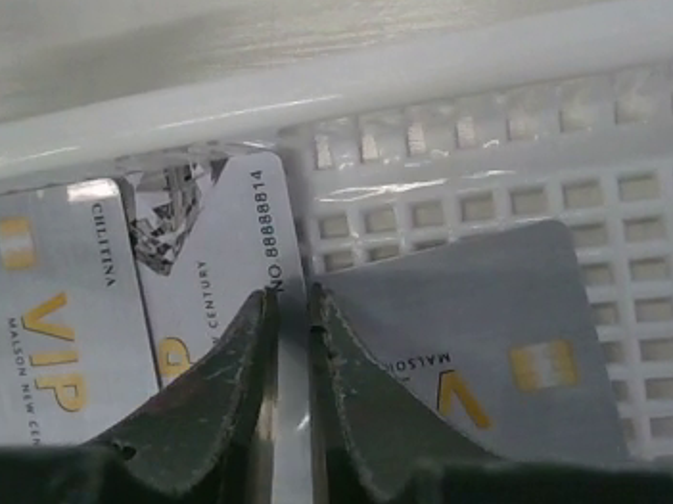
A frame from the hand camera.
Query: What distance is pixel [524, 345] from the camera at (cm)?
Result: approx. 14.3 cm
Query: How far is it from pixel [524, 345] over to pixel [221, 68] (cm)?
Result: approx. 8.1 cm
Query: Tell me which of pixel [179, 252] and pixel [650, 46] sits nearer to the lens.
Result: pixel [650, 46]
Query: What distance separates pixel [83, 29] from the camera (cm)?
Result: approx. 15.8 cm
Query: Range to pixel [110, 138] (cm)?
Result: approx. 14.6 cm
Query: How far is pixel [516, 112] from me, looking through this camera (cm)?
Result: approx. 13.8 cm
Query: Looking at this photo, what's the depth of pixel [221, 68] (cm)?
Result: approx. 15.2 cm
